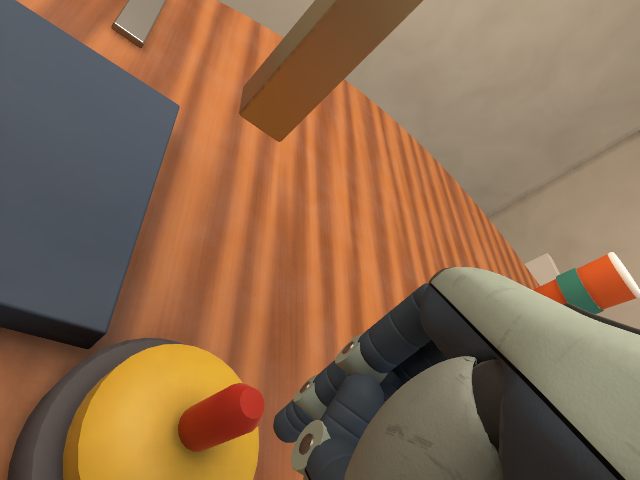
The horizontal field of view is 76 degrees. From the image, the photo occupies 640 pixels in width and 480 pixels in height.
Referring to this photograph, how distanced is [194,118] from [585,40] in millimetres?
2790

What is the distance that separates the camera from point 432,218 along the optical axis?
73.7 centimetres

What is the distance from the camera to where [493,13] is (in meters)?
2.245

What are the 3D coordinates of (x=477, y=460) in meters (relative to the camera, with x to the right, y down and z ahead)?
(0.026, 0.037, 0.069)

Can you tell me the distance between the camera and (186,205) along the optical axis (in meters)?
0.339

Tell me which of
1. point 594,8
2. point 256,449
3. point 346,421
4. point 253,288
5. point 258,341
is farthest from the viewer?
point 594,8

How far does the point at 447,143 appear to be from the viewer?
114.65 inches

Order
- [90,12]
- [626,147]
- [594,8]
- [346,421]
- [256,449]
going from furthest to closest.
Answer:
[626,147] → [594,8] → [90,12] → [256,449] → [346,421]

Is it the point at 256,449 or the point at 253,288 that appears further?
the point at 253,288

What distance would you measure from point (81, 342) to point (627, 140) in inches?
143.48

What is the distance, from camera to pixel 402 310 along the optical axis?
12.4cm

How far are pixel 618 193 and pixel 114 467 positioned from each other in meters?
3.431

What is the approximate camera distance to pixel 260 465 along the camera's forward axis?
0.883ft

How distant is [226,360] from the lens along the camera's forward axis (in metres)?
0.291

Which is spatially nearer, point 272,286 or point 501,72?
point 272,286

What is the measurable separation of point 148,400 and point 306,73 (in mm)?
174

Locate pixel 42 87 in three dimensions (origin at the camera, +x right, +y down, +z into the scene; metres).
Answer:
(-0.183, -0.100, 0.269)

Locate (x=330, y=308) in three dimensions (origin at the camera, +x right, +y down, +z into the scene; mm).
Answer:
(10, 68, 403)

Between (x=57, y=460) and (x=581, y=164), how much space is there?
12.019 ft

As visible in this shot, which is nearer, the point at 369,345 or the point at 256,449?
the point at 369,345

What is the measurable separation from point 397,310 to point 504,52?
2.770 meters

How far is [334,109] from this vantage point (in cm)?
67.3

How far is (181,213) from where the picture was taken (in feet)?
1.085
